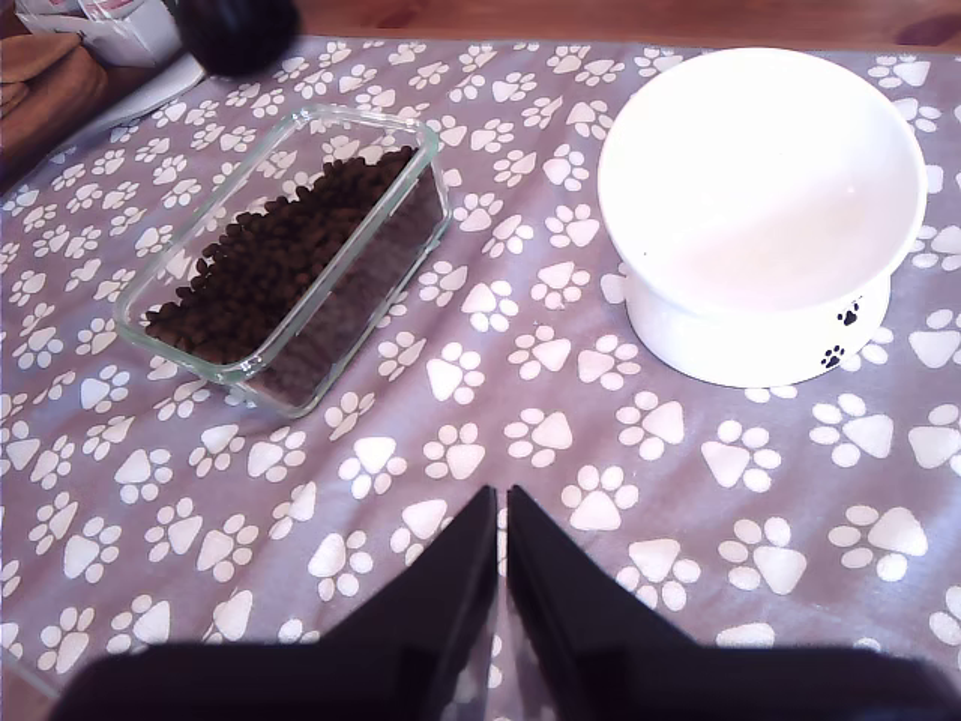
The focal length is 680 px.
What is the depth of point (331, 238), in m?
0.379
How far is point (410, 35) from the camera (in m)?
0.576
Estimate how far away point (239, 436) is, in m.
0.376
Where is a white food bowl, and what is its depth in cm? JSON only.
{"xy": [766, 197], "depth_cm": 31.4}
